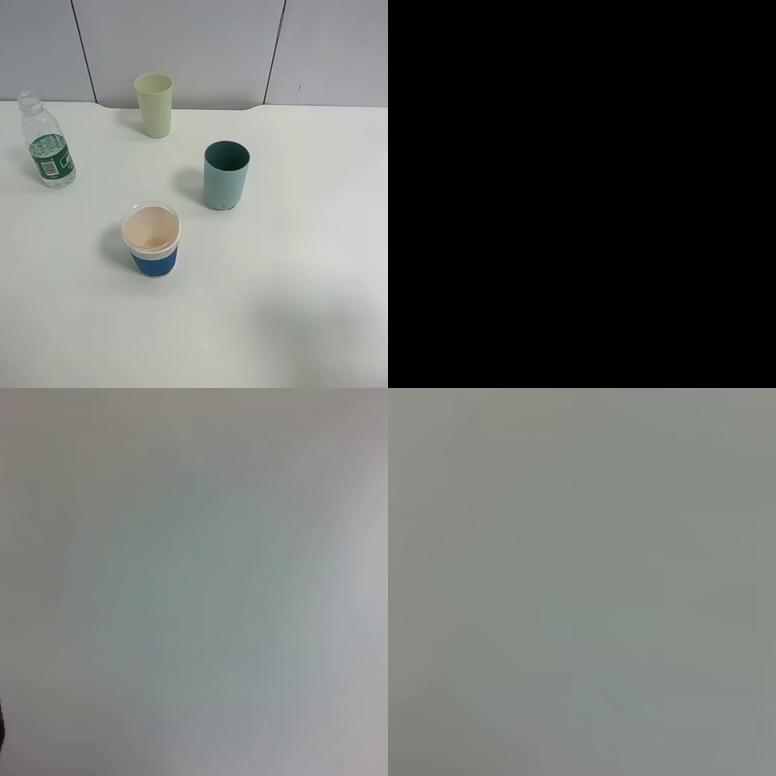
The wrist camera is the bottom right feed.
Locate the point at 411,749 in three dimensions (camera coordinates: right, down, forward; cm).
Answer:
(-6.3, 6.3, 28.0)

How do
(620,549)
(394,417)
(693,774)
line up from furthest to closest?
(394,417) > (620,549) > (693,774)

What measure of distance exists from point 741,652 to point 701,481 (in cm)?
10.2

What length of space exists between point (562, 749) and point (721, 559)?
110 millimetres

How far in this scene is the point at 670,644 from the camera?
0.955ft

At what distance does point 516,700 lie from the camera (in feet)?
0.940

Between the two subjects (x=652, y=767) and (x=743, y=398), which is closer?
(x=652, y=767)

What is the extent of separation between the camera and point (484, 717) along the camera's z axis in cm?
28.4

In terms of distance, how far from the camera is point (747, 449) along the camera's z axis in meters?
0.358

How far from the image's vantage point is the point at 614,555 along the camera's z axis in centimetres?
32.7

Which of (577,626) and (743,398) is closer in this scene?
(577,626)

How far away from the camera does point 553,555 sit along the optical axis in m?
0.332

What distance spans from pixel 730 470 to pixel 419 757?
7.68 inches

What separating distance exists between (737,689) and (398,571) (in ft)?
0.542

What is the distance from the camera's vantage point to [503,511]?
1.165 ft

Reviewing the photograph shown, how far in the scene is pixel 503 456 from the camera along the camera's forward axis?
0.382m

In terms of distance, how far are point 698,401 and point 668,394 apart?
0.061ft

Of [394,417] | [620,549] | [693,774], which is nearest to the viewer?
[693,774]

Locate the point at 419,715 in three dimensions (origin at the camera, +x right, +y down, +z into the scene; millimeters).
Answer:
(-63, 52, 289)

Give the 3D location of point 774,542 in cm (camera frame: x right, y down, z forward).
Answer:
(8.7, -1.8, 31.7)

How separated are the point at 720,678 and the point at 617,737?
0.046 metres

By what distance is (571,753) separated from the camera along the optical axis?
0.268m

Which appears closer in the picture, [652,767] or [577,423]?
[652,767]
